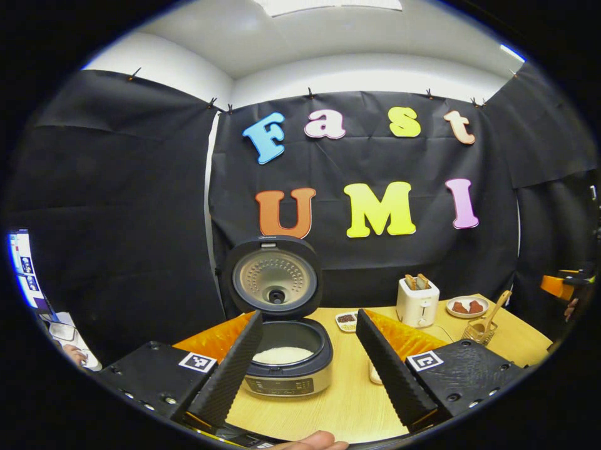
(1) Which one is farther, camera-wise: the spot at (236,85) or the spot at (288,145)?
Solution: The spot at (236,85), I'd say.
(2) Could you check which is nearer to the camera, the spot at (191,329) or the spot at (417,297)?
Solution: The nearer one is the spot at (417,297).
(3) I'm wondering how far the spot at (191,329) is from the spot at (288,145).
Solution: Best guess: 48.5 in.
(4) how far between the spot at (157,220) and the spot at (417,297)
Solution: Around 43.1 in, point to point.
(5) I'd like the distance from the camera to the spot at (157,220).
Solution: 29.9 in.
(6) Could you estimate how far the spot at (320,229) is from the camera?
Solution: Maybe 37.1 in.
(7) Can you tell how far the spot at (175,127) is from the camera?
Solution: Close to 31.3 in.
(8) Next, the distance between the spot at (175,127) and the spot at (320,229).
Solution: Just about 39.4 in.
